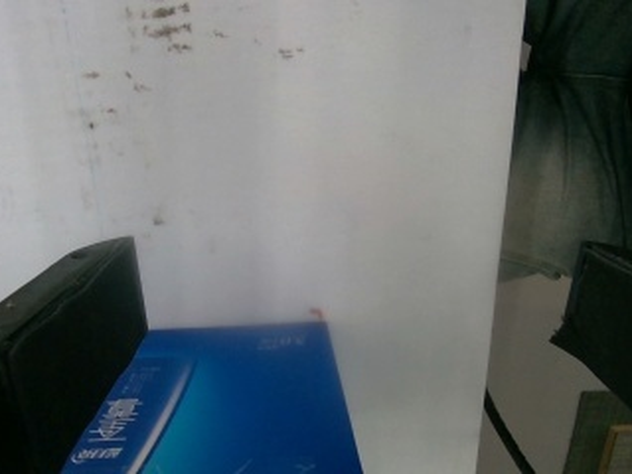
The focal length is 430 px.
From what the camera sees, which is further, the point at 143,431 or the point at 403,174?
the point at 403,174

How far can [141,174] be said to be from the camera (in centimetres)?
29.2

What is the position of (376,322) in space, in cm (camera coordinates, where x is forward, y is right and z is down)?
(34.0, 4.7, 6.8)

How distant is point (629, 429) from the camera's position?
4.176 feet

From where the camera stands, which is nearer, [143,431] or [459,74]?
[143,431]

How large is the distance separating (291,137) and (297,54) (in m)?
0.054

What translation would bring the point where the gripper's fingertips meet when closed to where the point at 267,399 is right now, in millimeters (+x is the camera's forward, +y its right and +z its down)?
(127, -35, 84)

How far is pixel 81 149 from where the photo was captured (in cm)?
28.4

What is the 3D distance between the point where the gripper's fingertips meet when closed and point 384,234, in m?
0.211

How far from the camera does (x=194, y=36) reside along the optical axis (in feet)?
0.894

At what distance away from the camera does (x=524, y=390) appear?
122.9 cm

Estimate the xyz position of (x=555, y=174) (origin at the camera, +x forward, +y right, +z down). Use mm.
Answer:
(443, 247, -64)

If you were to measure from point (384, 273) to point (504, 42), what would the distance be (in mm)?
182

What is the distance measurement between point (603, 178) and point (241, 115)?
14.60 inches

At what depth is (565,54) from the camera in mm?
455

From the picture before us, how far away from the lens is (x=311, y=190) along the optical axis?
30.6 centimetres

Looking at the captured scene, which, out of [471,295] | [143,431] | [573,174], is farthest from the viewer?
[573,174]

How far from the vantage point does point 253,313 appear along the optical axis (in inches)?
12.89

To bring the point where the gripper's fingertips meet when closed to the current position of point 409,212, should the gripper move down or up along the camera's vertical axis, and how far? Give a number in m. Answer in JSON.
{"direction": "up", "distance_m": 0.026}

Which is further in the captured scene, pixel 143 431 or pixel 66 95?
pixel 66 95

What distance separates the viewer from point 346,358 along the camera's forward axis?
1.134ft

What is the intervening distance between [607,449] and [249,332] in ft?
4.819

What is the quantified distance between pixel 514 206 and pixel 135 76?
372mm

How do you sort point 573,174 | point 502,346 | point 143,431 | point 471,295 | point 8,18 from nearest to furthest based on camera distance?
point 143,431, point 8,18, point 471,295, point 573,174, point 502,346

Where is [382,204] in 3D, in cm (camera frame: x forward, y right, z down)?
(31.5, 4.8, -2.4)

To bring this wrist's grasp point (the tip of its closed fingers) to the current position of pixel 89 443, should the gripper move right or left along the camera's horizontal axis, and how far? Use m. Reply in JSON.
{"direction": "left", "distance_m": 0.119}
